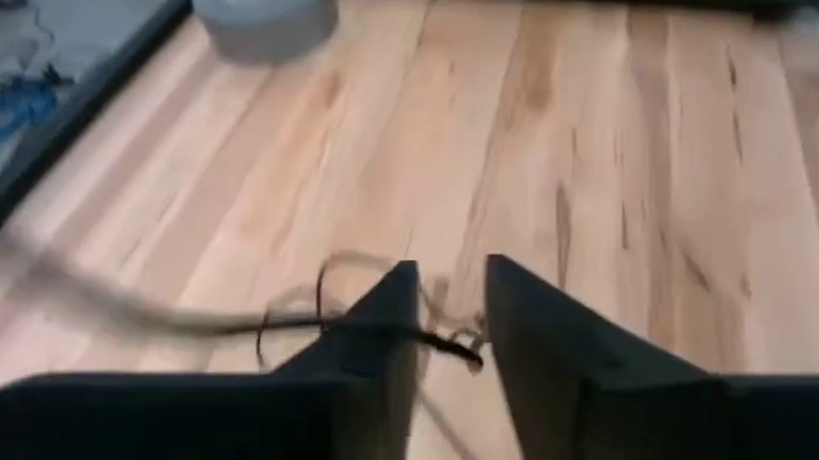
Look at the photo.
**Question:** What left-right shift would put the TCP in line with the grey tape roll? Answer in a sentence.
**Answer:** The lateral shift required before the jaws line up with the grey tape roll is 0.140 m to the left.

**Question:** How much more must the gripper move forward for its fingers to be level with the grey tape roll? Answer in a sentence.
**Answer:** Along the gripper's pointing direction, the grey tape roll lies ahead of the fingertips by 0.371 m.

